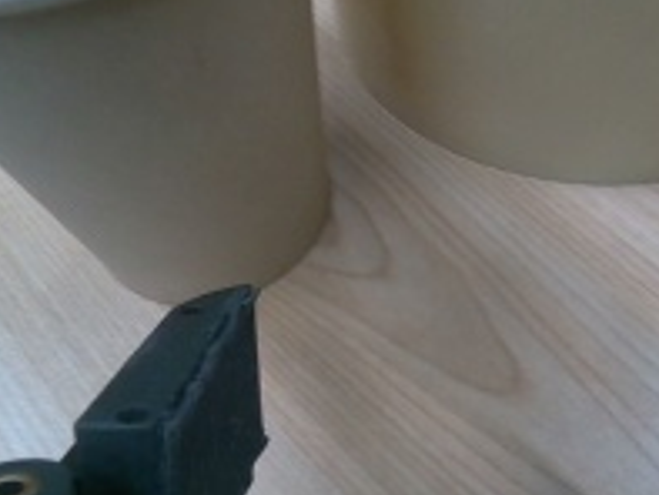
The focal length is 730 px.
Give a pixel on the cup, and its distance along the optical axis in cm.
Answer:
[68,65], 9.2 cm

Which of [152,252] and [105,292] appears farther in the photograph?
[105,292]

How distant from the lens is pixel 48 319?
0.518 feet

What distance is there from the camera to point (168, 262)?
0.140 metres

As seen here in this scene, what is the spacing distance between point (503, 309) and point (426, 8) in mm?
60

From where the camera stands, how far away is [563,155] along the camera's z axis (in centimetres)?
15.1

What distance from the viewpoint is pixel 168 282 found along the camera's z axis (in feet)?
0.481

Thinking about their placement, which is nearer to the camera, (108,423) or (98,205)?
(108,423)

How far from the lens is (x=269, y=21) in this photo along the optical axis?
10.6 centimetres

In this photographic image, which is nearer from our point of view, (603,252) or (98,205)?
(98,205)

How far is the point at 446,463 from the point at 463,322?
29 millimetres

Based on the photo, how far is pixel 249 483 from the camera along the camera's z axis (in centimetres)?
9.0

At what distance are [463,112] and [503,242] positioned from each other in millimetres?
29

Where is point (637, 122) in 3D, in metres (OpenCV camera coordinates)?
(0.061, -0.025, 0.139)

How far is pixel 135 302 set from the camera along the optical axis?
0.516ft

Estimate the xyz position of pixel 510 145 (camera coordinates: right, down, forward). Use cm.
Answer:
(3.9, -2.2, 15.5)

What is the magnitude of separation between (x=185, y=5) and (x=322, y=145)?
0.062m

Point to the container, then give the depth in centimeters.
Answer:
(637, 15), 11.9 centimeters

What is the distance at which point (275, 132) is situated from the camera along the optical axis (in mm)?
126
